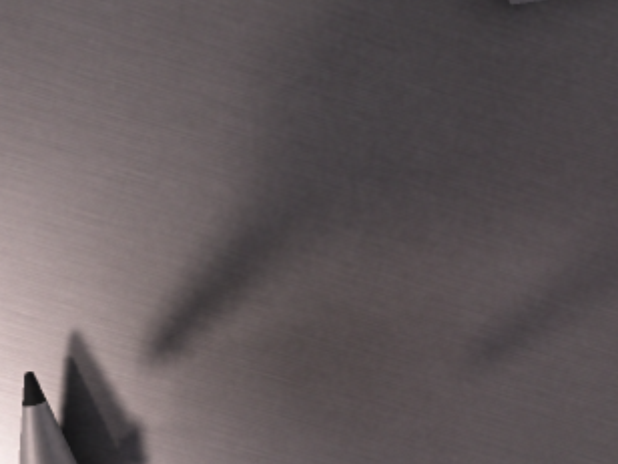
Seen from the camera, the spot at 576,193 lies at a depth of 14.2 centimetres.
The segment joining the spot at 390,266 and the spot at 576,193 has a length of 4.1 centimetres.
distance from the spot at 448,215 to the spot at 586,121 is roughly 3.4 centimetres
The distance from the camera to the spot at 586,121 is 14.1 centimetres.
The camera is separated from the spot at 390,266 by 14.2 centimetres.
